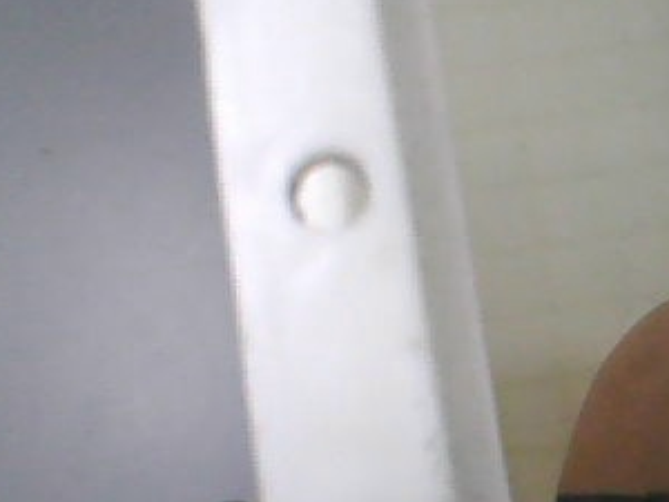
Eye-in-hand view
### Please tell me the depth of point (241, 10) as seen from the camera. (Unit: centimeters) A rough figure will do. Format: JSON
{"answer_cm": 9}

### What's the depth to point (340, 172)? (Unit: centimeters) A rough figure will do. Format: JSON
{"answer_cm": 8}

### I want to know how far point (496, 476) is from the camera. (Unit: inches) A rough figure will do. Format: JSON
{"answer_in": 3}

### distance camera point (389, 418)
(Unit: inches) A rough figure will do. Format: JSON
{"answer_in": 3}

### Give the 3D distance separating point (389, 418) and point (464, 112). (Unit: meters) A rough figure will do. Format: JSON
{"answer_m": 0.24}

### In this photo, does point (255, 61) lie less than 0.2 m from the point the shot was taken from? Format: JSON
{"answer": true}

